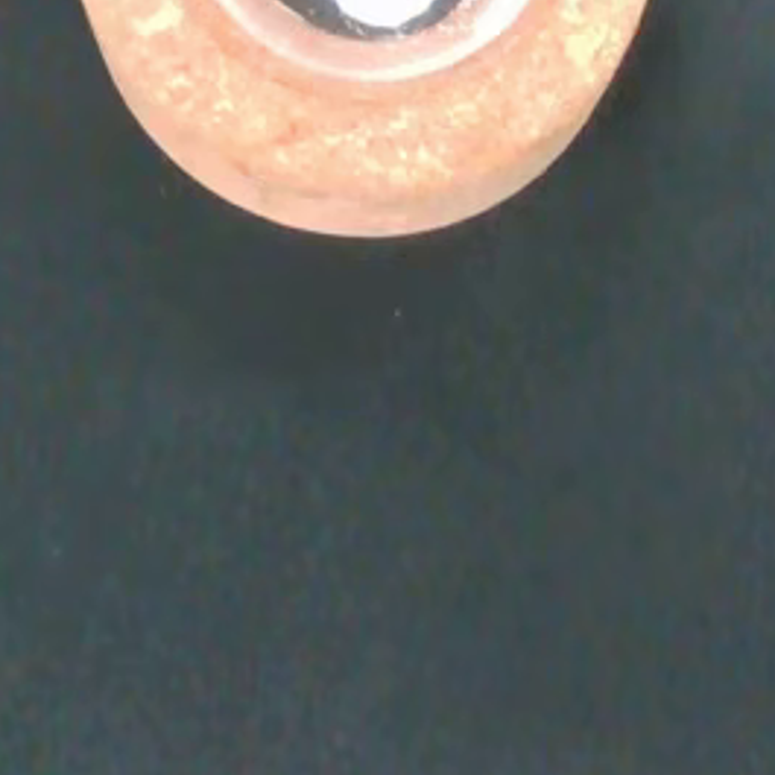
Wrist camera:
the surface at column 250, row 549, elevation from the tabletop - 0 cm
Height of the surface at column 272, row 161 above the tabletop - 3 cm
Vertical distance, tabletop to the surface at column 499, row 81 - 3 cm
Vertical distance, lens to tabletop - 25 cm
